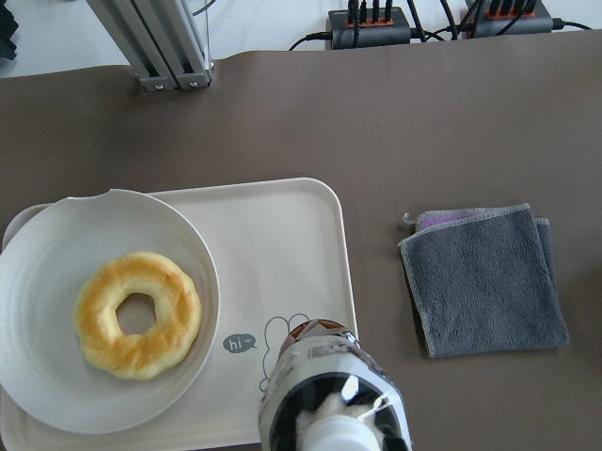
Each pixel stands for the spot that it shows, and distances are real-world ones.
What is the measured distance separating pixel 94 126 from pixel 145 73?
0.07m

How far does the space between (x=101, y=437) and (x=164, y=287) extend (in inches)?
5.56

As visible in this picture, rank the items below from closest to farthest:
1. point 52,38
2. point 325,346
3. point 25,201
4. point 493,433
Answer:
point 325,346 < point 493,433 < point 25,201 < point 52,38

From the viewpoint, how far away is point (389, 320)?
38.9 centimetres

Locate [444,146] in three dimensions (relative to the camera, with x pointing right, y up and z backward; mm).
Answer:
(137, 75, -419)

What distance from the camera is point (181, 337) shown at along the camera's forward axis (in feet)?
1.18

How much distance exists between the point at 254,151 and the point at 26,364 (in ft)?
0.89

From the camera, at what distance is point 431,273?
38.8 cm

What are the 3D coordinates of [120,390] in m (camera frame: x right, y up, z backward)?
(-0.155, -0.143, -0.373)

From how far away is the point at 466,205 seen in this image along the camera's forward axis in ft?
1.34

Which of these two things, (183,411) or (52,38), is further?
(52,38)

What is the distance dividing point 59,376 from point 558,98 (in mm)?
531

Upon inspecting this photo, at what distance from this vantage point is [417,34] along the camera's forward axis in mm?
523

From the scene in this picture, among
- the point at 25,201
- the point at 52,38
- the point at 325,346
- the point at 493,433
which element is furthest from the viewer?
the point at 52,38

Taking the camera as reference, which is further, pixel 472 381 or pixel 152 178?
pixel 152 178

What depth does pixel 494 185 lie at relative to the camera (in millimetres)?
412

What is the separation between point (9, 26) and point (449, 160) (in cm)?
54.9

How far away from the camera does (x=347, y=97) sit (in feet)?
1.40

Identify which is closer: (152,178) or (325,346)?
(325,346)

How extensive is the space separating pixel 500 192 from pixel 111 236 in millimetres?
364

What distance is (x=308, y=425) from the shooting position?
0.16 metres

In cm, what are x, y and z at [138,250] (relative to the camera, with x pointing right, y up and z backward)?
(-14.8, -2.4, -39.5)

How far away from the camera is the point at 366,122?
1.388ft
